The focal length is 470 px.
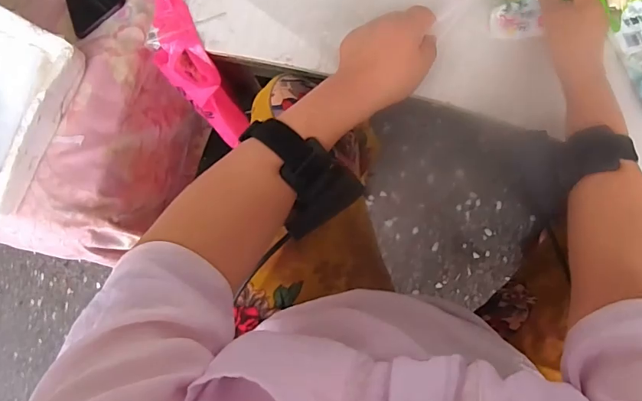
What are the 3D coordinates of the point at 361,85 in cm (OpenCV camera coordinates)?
(2.9, -8.8, 35.1)

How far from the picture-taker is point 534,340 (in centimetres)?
40.7

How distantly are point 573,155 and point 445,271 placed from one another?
53.5cm

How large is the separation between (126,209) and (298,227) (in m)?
0.266

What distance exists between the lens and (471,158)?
868 millimetres

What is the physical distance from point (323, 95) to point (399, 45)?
7.4cm

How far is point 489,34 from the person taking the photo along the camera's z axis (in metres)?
0.409

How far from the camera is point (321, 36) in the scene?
1.422 ft

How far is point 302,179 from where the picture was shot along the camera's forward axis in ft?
1.118

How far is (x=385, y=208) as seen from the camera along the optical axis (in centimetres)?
87.7

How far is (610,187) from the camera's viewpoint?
0.300 metres

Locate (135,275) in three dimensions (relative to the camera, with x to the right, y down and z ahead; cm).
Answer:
(-11.3, 4.1, 26.5)

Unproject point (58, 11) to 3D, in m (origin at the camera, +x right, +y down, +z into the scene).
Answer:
(-0.364, -0.263, 0.527)

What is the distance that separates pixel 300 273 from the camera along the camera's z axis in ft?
1.415

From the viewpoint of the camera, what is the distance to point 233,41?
44.1 cm

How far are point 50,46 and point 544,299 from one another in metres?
0.624
